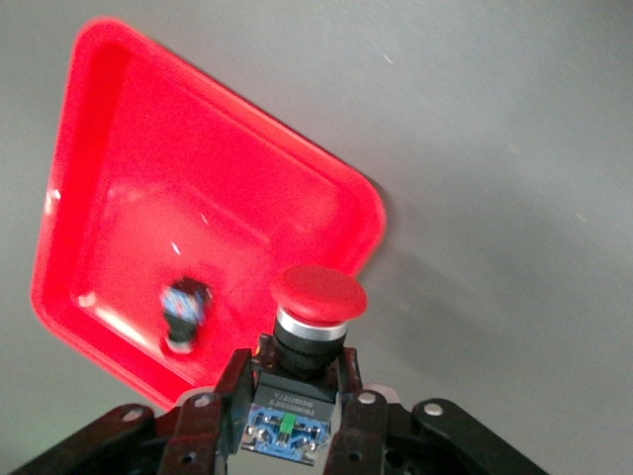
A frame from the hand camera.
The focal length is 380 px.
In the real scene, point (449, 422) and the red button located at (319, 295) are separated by 0.060 m, point to point.
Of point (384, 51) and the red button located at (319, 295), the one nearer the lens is the red button located at (319, 295).
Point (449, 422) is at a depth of 0.104 m.
